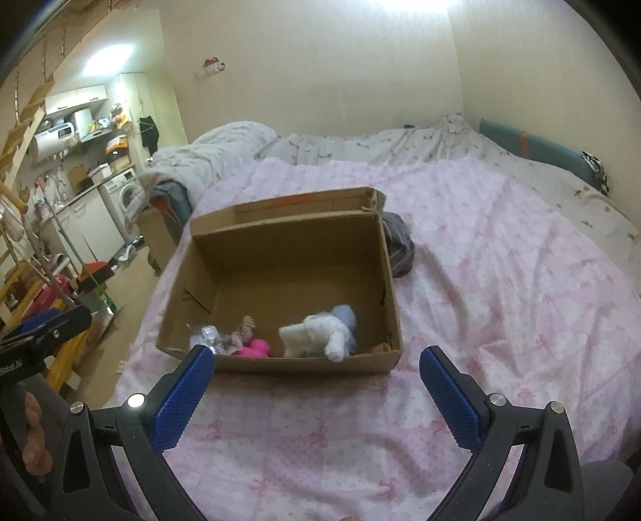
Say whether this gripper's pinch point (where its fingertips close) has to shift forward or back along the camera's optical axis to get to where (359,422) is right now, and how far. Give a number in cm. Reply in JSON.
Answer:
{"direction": "forward", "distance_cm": 10.0}

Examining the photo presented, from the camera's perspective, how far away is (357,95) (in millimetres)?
1354

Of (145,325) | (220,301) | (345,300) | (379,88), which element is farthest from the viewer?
(379,88)

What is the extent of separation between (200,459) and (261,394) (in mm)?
120

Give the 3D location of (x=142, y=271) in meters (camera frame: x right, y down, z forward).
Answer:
(-1.471, -0.058, 1.675)

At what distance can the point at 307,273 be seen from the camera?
40.3 centimetres

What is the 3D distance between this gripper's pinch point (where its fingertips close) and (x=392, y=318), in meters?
0.144

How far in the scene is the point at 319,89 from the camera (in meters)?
1.338

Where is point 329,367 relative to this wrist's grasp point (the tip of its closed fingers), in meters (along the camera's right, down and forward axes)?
(0.010, 0.059, 0.123)

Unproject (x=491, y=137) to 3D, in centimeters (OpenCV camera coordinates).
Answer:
(101.6, -82.8, 100.6)

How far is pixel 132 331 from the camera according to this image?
1.145m

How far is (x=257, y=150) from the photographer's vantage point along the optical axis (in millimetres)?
1021

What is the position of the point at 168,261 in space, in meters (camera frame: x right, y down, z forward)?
(-0.718, -0.077, 1.020)

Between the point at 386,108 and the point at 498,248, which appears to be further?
the point at 386,108

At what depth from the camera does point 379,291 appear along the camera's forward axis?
0.360m

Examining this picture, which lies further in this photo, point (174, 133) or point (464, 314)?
point (174, 133)

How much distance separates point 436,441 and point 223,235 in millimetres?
384

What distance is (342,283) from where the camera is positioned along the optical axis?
1.254 feet

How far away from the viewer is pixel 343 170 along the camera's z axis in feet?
2.748

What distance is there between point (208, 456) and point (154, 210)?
945 millimetres

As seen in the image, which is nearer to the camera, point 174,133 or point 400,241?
point 400,241

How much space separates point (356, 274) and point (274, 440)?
0.880 ft

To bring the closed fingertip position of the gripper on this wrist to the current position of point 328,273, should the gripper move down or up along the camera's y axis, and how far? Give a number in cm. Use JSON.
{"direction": "up", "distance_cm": 4.4}

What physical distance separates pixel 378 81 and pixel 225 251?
5.522ft

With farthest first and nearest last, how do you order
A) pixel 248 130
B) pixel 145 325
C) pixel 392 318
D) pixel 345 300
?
pixel 248 130 → pixel 145 325 → pixel 345 300 → pixel 392 318

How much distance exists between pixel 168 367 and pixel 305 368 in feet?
0.759

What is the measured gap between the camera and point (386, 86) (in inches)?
50.48
